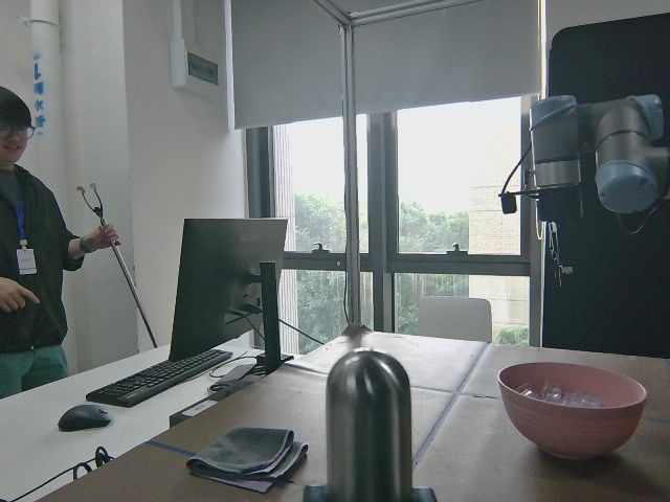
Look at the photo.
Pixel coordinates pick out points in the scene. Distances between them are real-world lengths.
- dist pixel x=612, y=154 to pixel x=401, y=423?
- Close to 72.4 cm.
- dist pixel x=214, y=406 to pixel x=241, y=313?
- Close to 42.4 cm.
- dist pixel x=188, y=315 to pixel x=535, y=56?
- Close to 194.9 cm.
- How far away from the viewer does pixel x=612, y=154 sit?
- About 71.2 cm.
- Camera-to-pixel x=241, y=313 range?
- I'd estimate 131.1 cm.
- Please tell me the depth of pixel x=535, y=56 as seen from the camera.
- Close to 219.9 cm.
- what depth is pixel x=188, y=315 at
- The camera is 109.8 cm from pixel x=188, y=315.
